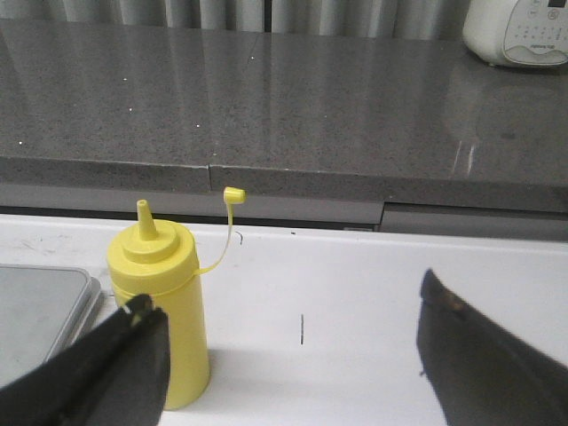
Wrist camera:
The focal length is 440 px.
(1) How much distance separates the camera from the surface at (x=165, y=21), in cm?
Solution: 106.5 cm.
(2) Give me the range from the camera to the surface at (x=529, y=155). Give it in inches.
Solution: 22.9 in.
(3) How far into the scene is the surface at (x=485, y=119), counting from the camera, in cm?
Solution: 67.3 cm.
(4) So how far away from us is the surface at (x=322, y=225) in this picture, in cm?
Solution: 59.2 cm.
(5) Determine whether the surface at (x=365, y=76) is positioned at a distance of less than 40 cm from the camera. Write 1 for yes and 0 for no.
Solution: 0
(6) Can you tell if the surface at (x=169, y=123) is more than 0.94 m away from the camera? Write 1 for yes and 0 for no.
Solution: 0
